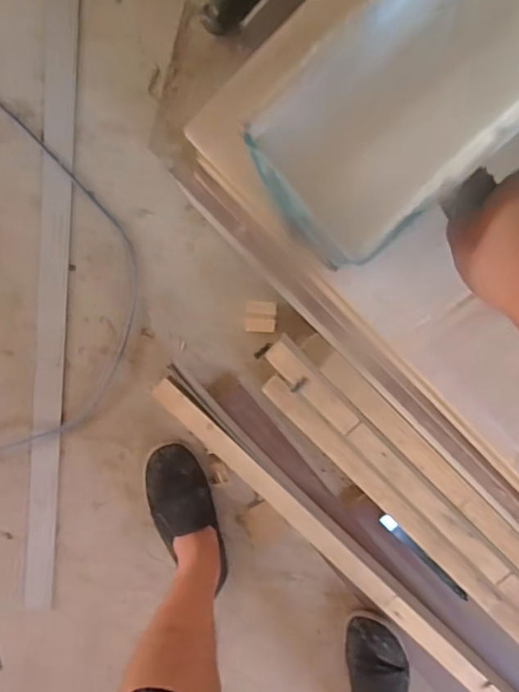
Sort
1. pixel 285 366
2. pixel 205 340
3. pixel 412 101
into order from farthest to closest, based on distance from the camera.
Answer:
1. pixel 205 340
2. pixel 285 366
3. pixel 412 101

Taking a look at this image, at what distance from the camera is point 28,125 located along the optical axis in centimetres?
81.0

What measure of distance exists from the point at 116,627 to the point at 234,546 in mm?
259

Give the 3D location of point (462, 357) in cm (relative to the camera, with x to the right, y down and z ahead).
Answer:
(17.6, 1.0, 43.3)

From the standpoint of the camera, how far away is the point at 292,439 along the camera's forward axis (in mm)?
856

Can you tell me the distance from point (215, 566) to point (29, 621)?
39.5 centimetres

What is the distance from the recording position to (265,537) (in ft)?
2.884

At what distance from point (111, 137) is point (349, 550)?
79.2cm

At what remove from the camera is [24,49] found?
2.653 feet

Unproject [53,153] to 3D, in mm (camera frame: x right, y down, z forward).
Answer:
(-336, -314, 812)

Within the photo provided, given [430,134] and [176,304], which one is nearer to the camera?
[430,134]

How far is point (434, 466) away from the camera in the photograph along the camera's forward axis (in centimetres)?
75.4

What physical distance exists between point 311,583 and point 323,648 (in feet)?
0.440

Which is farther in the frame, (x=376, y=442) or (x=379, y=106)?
(x=376, y=442)

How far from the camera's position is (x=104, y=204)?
32.40 inches

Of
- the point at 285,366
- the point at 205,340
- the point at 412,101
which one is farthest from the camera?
the point at 205,340

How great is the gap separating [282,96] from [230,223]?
0.821 feet

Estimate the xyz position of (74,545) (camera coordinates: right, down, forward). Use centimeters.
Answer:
(-32.4, 34.8, 86.9)

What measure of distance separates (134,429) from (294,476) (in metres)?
0.285

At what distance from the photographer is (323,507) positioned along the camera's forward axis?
853 millimetres

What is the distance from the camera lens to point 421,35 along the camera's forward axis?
27.4cm

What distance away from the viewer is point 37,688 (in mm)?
916

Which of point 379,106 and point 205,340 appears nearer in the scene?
point 379,106
